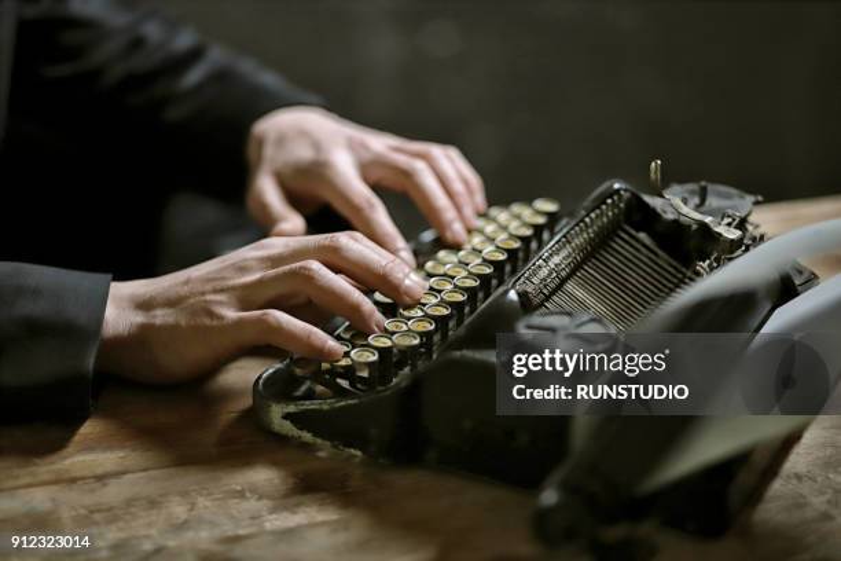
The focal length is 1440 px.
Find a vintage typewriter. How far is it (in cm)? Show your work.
Position in the image: (555, 294)
Endpoints: (254, 402), (815, 282)
Apparent size = √((815 − 254)² + (402 − 282)²) = 574 px
Actual size ≈ 29.0 cm
Depth = focal length × actual size / apparent size = 1440 × 29.0 / 574 = 72.8 cm
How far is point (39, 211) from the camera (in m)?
1.060
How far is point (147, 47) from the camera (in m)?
1.055
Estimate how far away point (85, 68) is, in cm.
104.7
